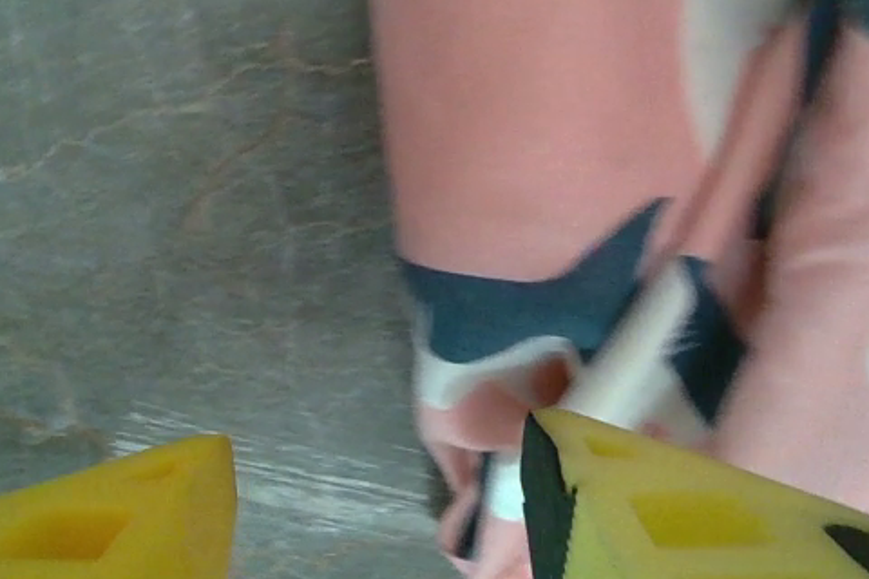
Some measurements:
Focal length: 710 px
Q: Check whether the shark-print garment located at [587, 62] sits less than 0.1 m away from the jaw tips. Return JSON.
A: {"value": true}
